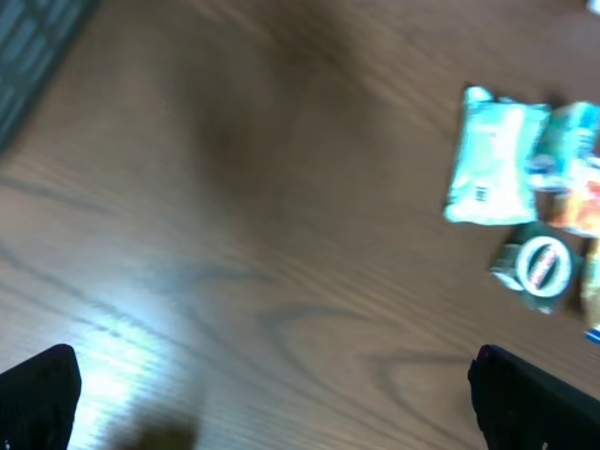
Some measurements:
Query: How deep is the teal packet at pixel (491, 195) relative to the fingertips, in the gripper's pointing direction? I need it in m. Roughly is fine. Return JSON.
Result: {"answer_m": 0.26}
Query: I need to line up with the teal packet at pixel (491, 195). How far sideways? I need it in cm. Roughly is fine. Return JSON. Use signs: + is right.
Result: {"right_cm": 19}
